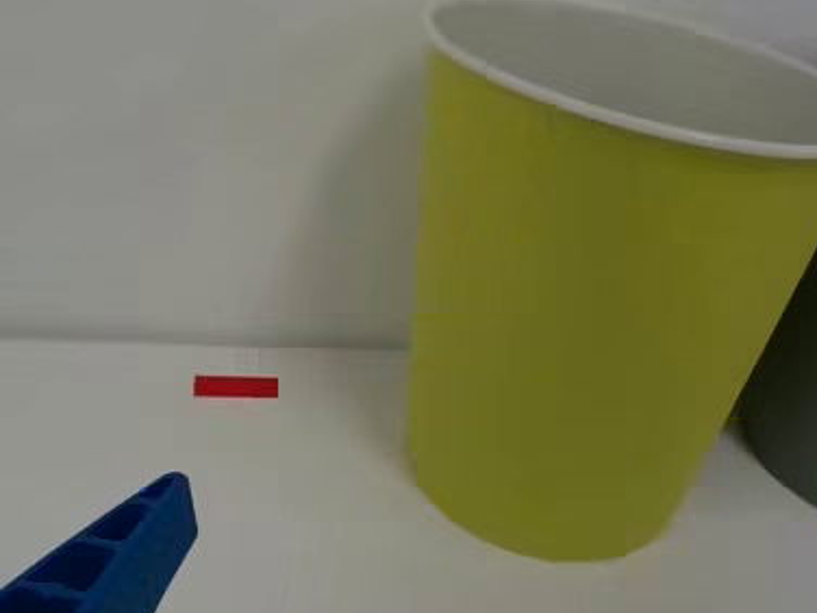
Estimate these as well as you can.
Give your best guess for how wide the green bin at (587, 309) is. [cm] Looks like 16.9 centimetres.
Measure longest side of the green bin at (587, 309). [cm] Roughly 27.5 centimetres at its longest.
